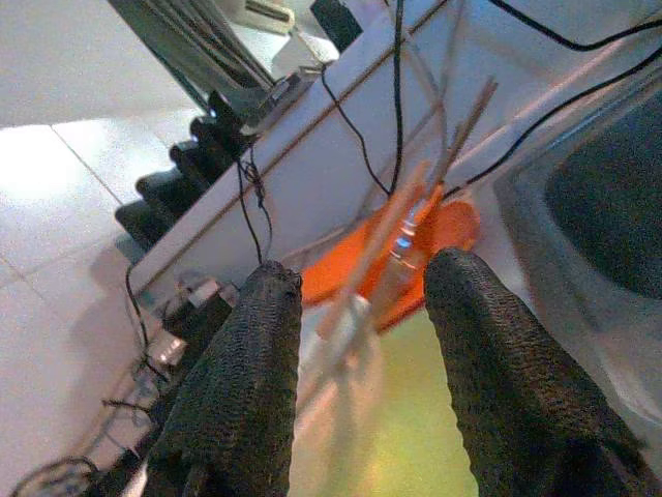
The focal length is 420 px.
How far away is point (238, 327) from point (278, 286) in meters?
0.018

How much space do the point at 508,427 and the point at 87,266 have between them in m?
0.808

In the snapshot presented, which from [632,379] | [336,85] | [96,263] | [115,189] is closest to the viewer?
[632,379]

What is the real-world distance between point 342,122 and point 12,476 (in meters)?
0.605

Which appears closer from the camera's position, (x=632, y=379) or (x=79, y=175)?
(x=632, y=379)

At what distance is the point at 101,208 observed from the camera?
0.810 meters

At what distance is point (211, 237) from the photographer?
26.41 inches

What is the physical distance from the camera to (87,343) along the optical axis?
0.656 meters

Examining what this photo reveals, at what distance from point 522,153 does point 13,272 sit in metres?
0.746

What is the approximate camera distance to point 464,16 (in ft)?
1.493

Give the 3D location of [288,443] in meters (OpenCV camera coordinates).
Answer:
(-0.008, 0.033, 0.072)

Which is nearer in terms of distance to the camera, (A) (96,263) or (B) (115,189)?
(A) (96,263)

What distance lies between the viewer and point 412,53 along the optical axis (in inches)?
18.90

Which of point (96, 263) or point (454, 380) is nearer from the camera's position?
point (454, 380)

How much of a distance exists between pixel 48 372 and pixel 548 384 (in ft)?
2.358

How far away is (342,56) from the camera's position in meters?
0.497

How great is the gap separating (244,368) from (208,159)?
26.55 inches

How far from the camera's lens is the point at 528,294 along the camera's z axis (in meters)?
0.240

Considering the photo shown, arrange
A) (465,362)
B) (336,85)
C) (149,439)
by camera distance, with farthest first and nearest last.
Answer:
(336,85) > (149,439) > (465,362)

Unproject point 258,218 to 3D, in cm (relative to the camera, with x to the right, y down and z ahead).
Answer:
(-11.8, -4.8, 62.5)

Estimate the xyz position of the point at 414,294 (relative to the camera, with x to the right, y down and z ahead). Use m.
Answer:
(0.065, 0.037, 0.347)

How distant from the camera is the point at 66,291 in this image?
2.219ft

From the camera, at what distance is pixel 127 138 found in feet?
3.133
